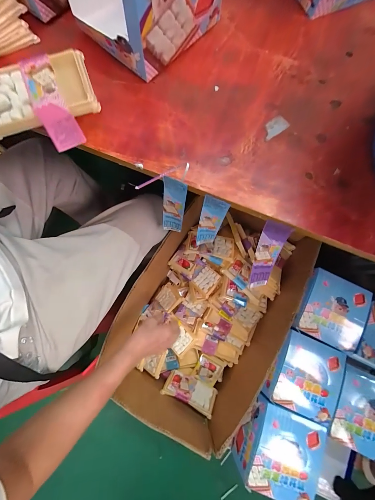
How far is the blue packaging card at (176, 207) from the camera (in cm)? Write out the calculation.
Edges: (175, 179), (174, 231)
True size ≈ 8.8 cm
Size in the image = √((175 − 174)² + (231 − 179)²) = 52 px
Focal length ≈ 220 px
Distance = focal length × true size ÷ size in the image = 220 × 8.8 ÷ 52 = 37.2 cm
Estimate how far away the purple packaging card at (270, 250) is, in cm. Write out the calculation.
Edges: (282, 223), (250, 287)
True size ≈ 12.0 cm
Size in the image = √((282 − 250)² + (287 − 223)²) = 72 px
Distance = focal length × true size ÷ size in the image = 220 × 12.0 ÷ 72 = 36.7 cm
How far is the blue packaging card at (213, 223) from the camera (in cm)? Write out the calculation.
Edges: (217, 198), (198, 246)
True size ≈ 8.8 cm
Size in the image = √((217 − 198)² + (246 − 198)²) = 52 px
Distance = focal length × true size ÷ size in the image = 220 × 8.8 ÷ 52 = 37.2 cm
